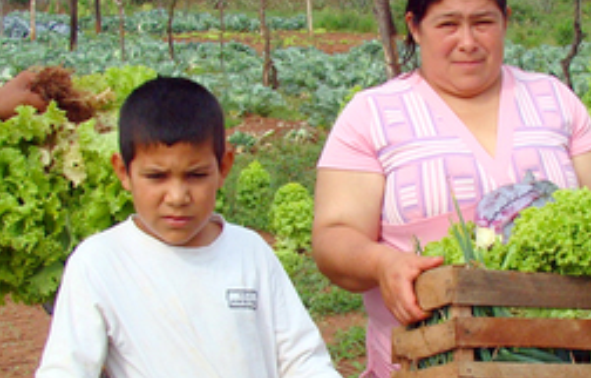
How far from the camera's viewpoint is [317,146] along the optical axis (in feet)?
35.9

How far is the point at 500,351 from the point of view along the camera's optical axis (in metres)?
2.05

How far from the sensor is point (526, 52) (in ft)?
54.1

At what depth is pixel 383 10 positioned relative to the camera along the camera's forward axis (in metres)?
7.75

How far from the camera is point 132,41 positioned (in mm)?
22674

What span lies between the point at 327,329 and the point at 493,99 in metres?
3.87

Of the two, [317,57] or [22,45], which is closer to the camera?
[317,57]

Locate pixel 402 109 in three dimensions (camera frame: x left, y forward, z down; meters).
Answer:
(-0.27, 2.43, -0.20)

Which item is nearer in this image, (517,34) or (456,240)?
(456,240)

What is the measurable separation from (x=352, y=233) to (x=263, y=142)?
31.1 ft

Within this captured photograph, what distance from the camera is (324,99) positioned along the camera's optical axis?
42.6ft

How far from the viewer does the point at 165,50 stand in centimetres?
2034

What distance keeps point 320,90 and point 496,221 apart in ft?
36.9

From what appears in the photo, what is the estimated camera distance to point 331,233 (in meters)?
2.37

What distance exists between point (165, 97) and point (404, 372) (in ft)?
2.73

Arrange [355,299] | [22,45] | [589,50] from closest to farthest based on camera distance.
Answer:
1. [355,299]
2. [589,50]
3. [22,45]

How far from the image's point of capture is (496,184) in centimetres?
238

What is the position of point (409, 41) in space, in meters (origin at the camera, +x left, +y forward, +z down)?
(-0.33, 2.74, -0.42)

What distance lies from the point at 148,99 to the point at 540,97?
3.40 ft

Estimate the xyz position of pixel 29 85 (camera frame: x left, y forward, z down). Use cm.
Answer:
(86, 315, -33)

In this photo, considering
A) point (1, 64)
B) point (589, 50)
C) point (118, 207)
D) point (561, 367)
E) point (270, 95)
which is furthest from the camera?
point (1, 64)

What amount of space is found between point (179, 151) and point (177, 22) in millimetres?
27085

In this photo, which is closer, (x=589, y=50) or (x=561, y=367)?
(x=561, y=367)
